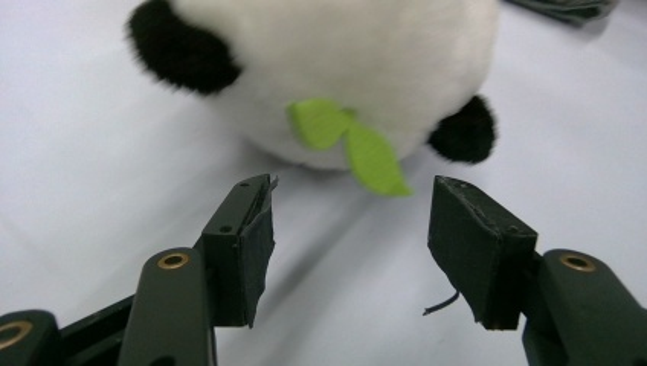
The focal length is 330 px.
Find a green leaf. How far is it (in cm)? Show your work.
Location: (322, 121)
Edge pixels: (295, 104), (338, 138)
Size in the image = sqrt((338 - 295)**2 + (138 - 104)**2) = 55 px
Real size ~ 2.0 cm
Depth = focal length * real size / size in the image = 330 * 2.0 / 55 = 12.0 cm
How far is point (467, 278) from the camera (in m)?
0.080
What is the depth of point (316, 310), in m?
0.133
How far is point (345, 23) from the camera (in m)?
0.104
